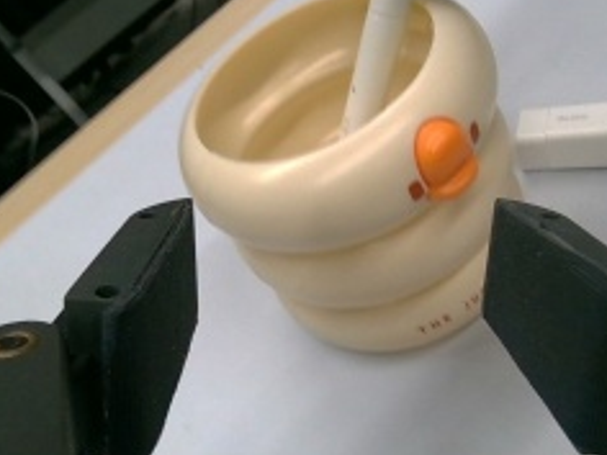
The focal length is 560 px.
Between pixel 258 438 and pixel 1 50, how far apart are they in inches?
58.79

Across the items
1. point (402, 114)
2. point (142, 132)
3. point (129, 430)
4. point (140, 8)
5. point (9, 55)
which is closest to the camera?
point (129, 430)

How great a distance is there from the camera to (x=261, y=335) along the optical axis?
23.9cm

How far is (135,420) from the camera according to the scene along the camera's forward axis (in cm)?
7.6

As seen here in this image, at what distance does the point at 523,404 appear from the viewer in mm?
179

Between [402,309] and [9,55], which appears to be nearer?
[402,309]

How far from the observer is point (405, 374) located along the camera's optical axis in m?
0.20

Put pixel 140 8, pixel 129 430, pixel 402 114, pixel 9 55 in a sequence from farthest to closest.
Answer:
pixel 140 8
pixel 9 55
pixel 402 114
pixel 129 430

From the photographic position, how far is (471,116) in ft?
0.47

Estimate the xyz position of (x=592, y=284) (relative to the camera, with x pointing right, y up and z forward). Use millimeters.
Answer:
(42, -8, 80)

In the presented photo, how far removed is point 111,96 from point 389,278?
1.84 meters

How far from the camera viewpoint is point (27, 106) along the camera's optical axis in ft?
5.00

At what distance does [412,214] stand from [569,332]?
6.8 centimetres

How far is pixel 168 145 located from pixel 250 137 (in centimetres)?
17.7

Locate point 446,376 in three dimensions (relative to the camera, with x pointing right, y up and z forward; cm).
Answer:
(5.0, -5.3, 19.5)

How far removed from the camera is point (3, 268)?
1.169ft

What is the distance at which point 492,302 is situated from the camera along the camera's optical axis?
110mm

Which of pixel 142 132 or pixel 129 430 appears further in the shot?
pixel 142 132

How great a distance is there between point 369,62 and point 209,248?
148 millimetres

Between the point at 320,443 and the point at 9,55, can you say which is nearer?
the point at 320,443

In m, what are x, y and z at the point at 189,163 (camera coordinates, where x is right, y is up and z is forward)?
(-0.035, 0.020, 0.170)

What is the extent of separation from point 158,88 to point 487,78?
357 mm

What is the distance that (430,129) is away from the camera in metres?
0.14
